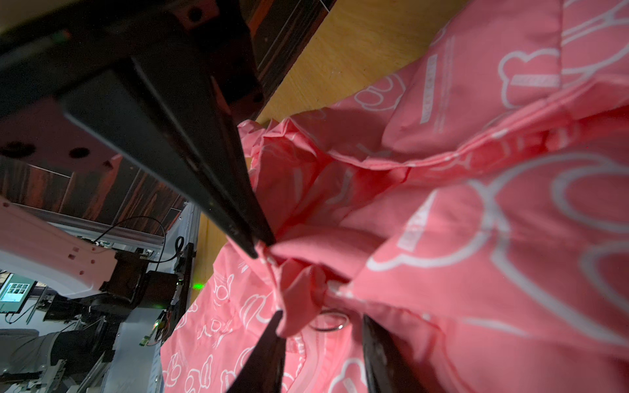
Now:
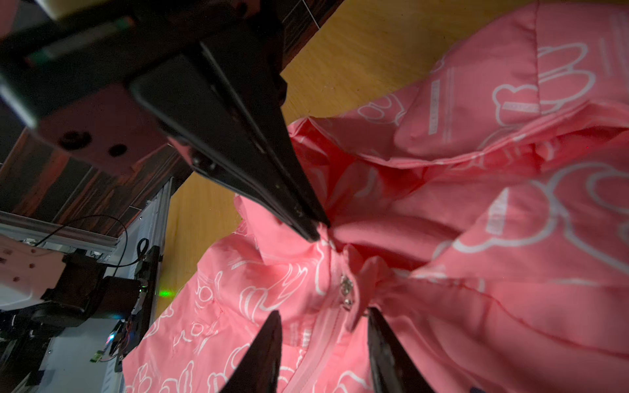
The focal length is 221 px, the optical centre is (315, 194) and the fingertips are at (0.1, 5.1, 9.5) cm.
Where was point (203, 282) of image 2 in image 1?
[219, 281]
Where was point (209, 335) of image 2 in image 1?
[224, 332]
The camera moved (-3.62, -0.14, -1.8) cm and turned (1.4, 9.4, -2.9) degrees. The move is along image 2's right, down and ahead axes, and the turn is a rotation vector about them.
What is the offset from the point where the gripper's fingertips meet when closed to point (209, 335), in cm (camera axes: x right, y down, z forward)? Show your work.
Same point in image 1: (224, 332)
Lens distortion: small
With the camera's turn undone = (224, 332) rotated by (-1.4, -9.4, 2.9) degrees = (168, 346)
Disparity in x = 168 - 209 = -41 px
Pixels from centre = 168 - 315 = -147 px
Depth = (focal length · move right - pixels from centre · move ahead) / disparity = (221 · (-3.62) - (-147) · (-1.8)) / (-41) = (-800.02 - 264.6) / (-41) = -1064.62 / (-41) = 26.0 cm
Right of the camera ≈ -12.6 cm
Down from the camera ≈ 15.5 cm
Offset = (right, down, depth) - fingertips = (-12.6, 15.5, 26.0) - (0.1, 5.1, 9.5) = (-12.7, 10.4, 16.5) cm
Would the fingertips close on that exact spot? no
